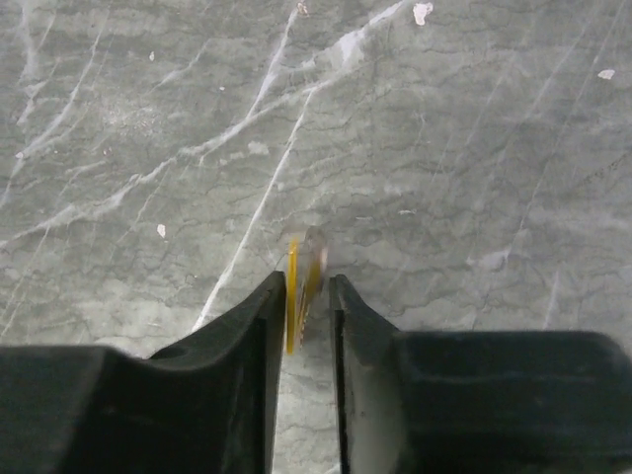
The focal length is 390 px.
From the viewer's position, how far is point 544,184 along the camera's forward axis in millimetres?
153

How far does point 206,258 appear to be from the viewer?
0.164 metres

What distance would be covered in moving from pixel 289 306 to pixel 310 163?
0.059m

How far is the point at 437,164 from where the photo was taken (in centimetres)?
15.6

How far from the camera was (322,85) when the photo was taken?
0.160 metres

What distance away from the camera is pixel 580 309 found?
0.151 metres

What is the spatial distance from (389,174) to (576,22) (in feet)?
0.309

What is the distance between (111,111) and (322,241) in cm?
10.8

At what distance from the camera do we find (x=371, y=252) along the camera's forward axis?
0.519 ft

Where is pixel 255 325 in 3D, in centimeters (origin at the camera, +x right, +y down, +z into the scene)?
(-1.7, 2.2, 9.6)

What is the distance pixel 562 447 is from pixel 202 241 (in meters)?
0.150

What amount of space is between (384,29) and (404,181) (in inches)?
2.48

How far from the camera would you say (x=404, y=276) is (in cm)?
15.7

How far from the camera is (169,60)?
0.543 feet

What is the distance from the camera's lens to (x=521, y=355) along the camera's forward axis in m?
0.036

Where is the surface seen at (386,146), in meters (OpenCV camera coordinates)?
(0.026, -0.036, 0.158)

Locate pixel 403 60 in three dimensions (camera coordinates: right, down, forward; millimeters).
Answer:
(33, -71, 157)

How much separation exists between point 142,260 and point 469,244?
0.137 metres
